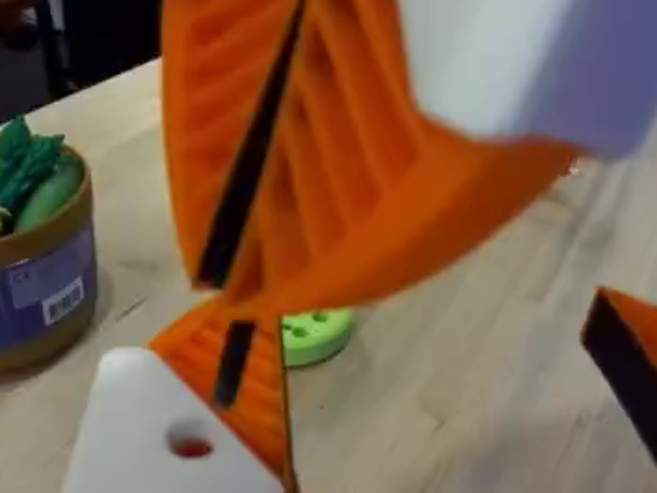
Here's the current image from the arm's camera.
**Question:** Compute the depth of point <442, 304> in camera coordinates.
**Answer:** 464mm

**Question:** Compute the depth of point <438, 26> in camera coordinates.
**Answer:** 86mm

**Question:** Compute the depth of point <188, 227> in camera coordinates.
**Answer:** 140mm

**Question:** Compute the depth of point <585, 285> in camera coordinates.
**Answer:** 490mm

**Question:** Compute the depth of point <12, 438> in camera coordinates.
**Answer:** 350mm

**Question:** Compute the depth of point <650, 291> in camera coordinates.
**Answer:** 487mm

